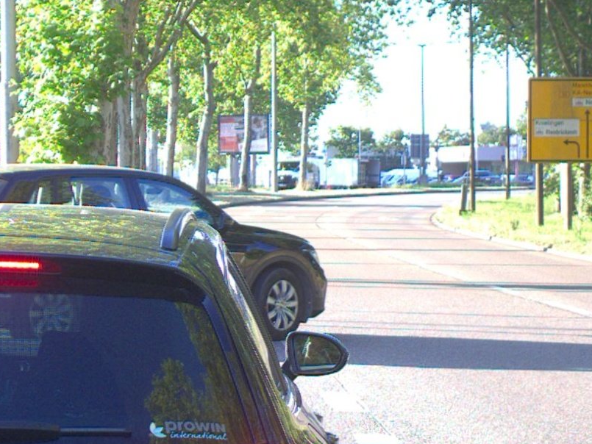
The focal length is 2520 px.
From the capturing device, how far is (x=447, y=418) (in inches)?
643

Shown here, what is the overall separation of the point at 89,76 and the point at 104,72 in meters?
0.26

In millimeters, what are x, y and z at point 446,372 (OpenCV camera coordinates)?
(1210, 1203, 20438)

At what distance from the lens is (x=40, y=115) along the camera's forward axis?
40.5 m

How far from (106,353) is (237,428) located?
0.31 meters

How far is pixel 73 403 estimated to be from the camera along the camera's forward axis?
482 centimetres

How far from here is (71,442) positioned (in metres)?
4.80

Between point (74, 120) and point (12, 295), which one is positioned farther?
point (74, 120)

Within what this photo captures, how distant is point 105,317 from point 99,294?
0.06 meters

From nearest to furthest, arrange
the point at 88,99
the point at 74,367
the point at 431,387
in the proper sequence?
the point at 74,367
the point at 431,387
the point at 88,99

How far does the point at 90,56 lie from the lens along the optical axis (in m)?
40.8

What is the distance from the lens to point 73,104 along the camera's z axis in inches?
1605

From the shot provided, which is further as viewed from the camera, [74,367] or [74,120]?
[74,120]

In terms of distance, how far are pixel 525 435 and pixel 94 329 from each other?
1064 cm

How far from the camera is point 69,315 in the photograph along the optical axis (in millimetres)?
4886

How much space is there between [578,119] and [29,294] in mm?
63357

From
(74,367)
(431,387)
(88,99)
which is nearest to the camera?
(74,367)

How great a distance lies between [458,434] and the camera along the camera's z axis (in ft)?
49.9

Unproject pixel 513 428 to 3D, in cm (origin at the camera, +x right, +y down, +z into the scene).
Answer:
(135, 127, 1573)

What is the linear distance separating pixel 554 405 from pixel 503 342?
272 inches

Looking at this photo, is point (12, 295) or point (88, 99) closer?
point (12, 295)

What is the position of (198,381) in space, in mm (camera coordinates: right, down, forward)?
(-194, 316, 5023)

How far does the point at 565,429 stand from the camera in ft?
51.7
